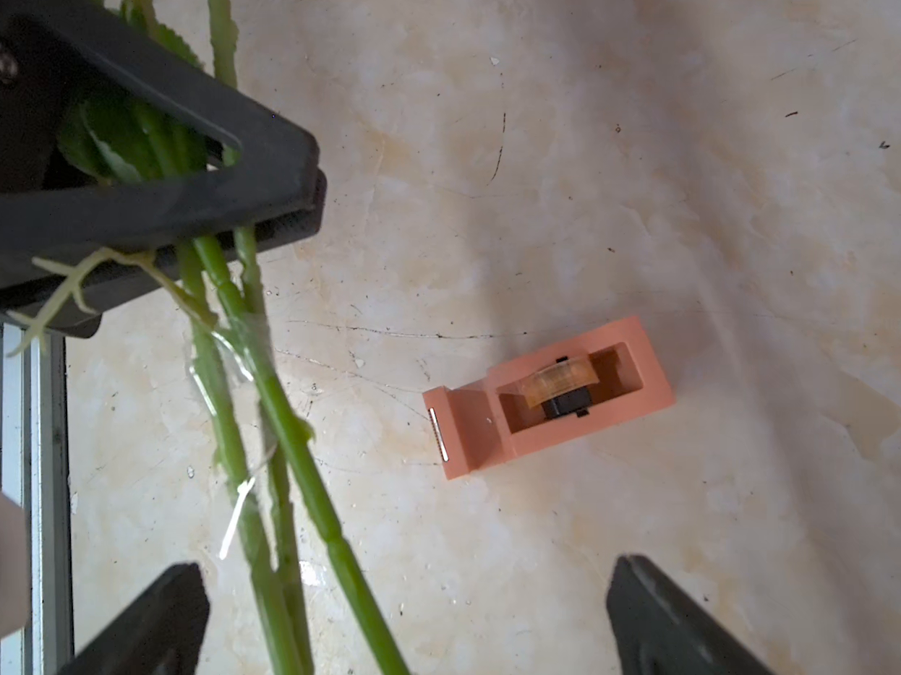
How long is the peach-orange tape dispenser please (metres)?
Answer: 0.112 m
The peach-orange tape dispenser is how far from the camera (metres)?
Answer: 0.240 m
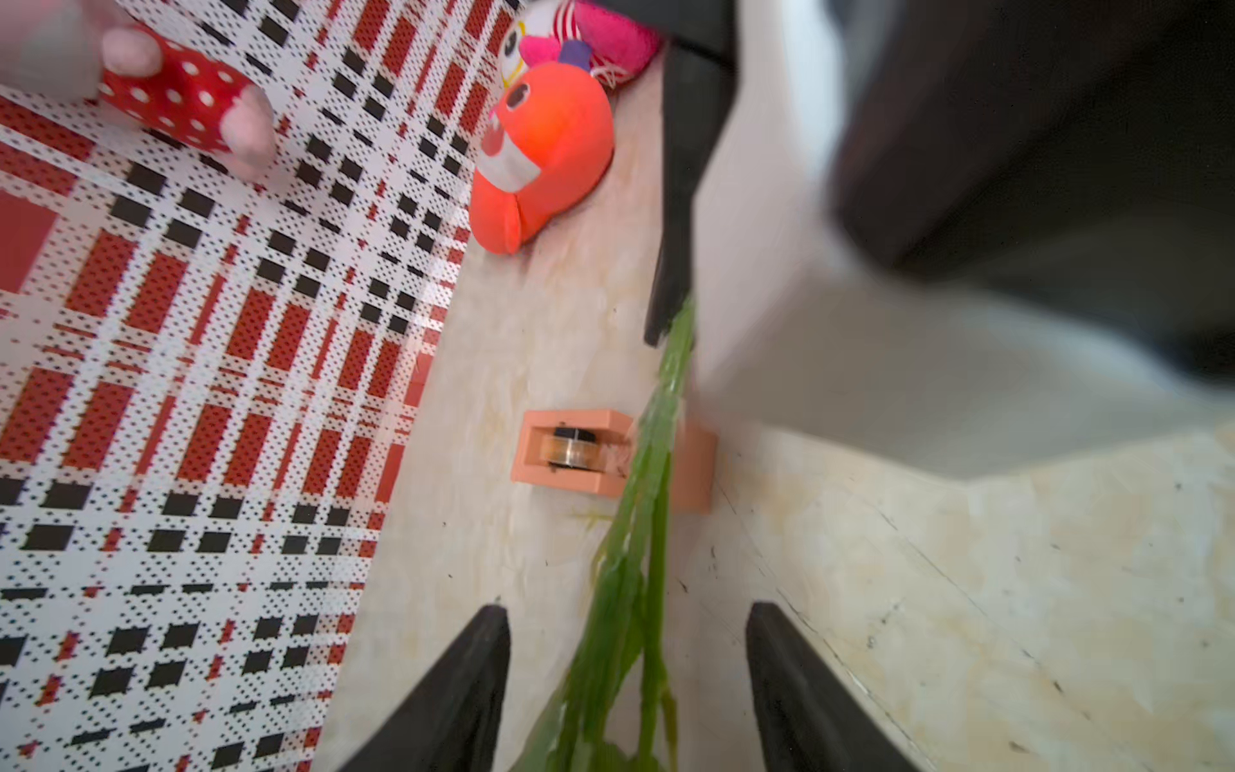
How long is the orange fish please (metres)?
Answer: 0.163 m
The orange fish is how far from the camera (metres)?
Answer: 0.332 m
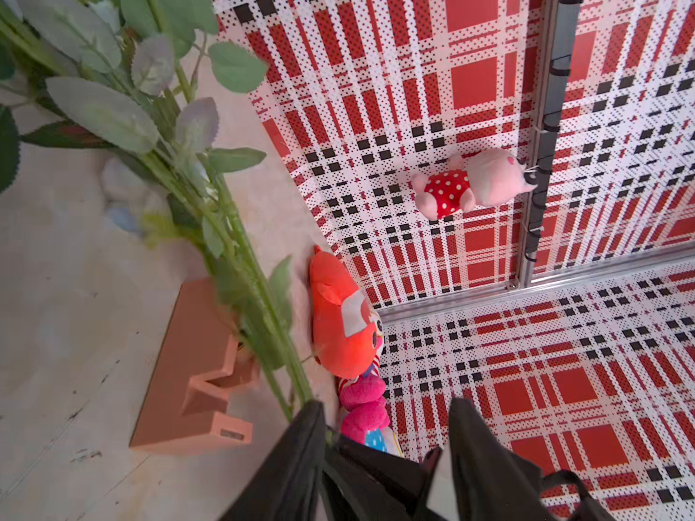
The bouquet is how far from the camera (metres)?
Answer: 0.153 m
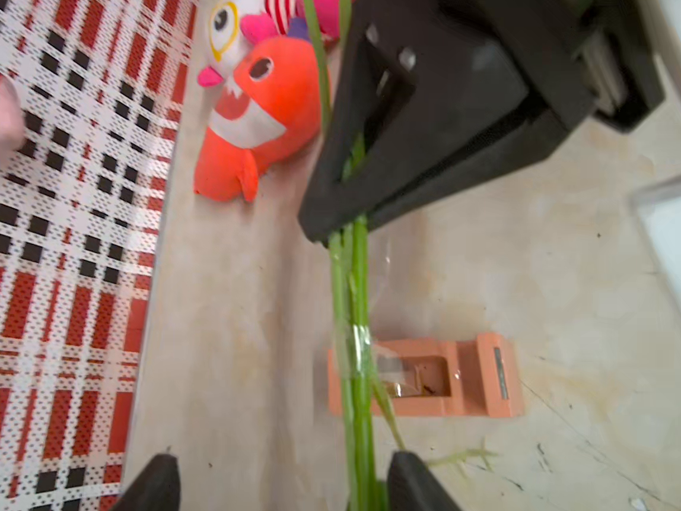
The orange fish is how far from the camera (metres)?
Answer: 0.351 m
